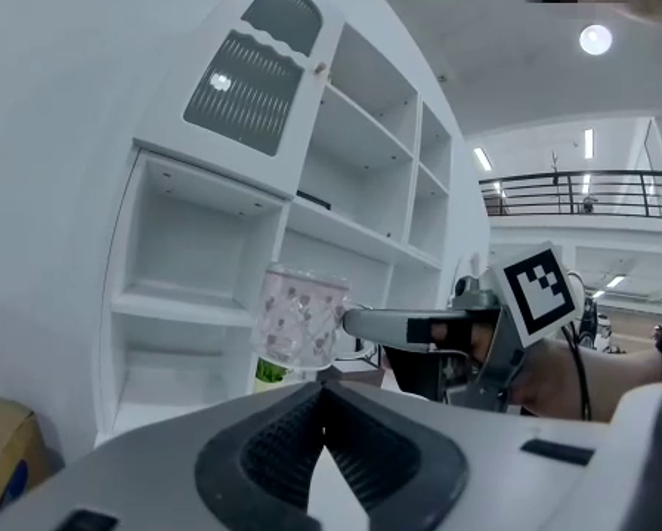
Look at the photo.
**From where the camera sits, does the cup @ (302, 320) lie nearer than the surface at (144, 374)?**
yes

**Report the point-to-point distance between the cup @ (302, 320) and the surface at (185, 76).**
about 443 millimetres

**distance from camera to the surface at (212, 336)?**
about 562 millimetres

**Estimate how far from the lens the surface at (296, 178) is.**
about 420 millimetres

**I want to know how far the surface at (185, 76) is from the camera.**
about 269 millimetres

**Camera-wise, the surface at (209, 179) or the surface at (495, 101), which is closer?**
the surface at (209, 179)

